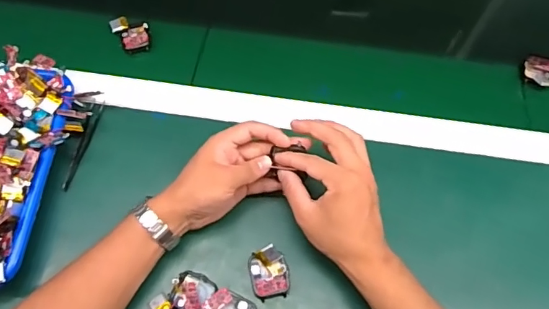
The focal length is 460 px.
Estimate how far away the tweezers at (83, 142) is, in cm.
53.2
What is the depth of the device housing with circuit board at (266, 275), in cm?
47.1
